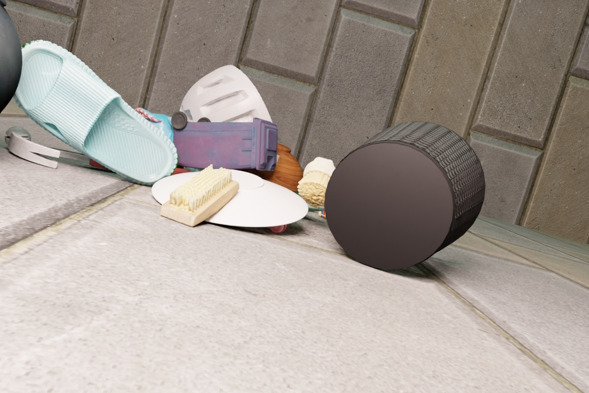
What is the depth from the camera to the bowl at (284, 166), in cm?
96.2
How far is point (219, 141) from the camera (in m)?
0.82
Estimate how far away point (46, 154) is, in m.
0.85
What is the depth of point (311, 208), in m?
1.15
